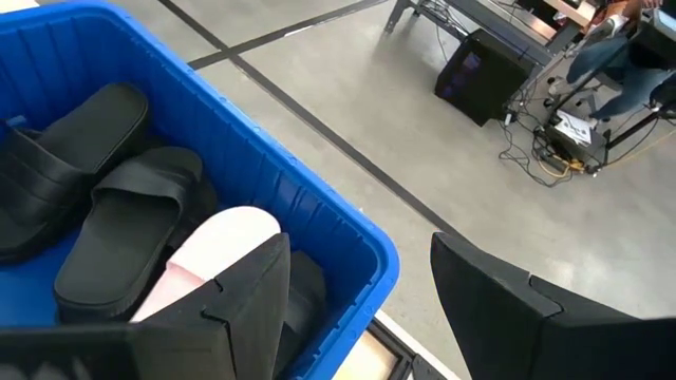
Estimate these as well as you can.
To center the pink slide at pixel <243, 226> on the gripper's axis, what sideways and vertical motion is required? Left 13.3 centimeters / down 15.1 centimeters.
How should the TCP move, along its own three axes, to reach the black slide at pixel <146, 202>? Left 25.6 centimeters / down 11.7 centimeters / forward 31.2 centimeters.
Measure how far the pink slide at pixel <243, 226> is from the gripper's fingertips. About 37.0 centimeters.
